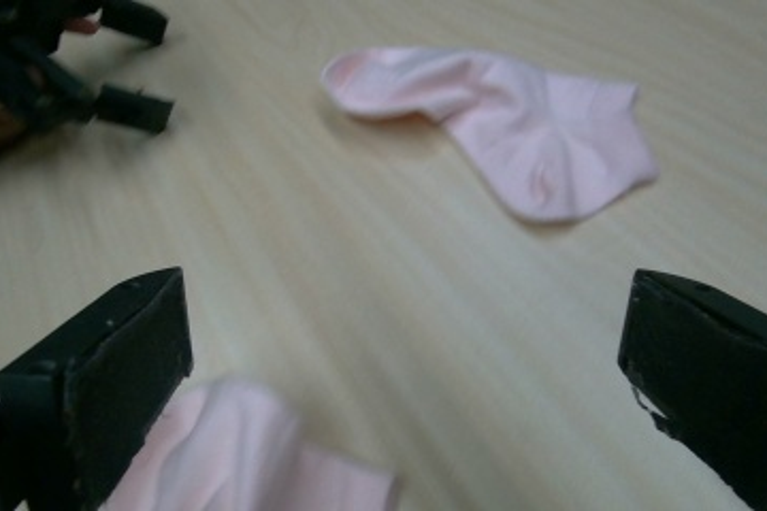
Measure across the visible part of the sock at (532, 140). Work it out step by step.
Physical size ≈ 16.7 cm
Endpoints: (330, 95), (657, 169)
Apparent size = √((657 − 330)² + (169 − 95)²) = 335 px
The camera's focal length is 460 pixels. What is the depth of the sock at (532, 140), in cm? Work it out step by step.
Distance from the camera = focal length × physical size ÷ apparent size = 460 × 16.7 ÷ 335 = 22.9 cm
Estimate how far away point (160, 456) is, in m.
0.186
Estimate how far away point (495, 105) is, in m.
0.251
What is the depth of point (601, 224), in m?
0.210
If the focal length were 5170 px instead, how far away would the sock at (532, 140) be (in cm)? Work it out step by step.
Distance from the camera = focal length × physical size ÷ apparent size = 5170 × 16.7 ÷ 335 = 257.7 cm
